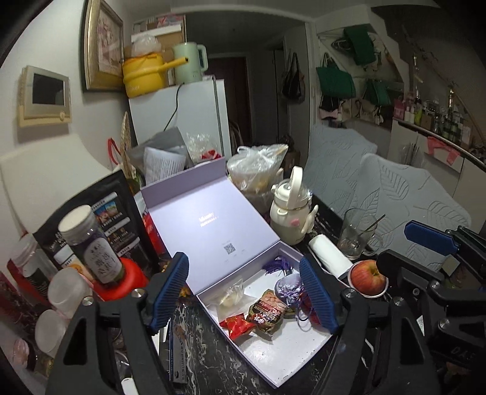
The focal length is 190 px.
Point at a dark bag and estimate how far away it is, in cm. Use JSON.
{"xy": [294, 87], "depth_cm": 182.6}
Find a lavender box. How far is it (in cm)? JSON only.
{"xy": [201, 217], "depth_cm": 41.2}
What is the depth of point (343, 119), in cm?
176.9
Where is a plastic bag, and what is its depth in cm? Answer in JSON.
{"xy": [254, 167], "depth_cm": 48.6}
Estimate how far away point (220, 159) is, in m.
0.463
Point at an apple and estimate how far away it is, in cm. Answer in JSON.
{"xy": [365, 276], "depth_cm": 27.9}
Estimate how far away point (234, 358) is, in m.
0.250
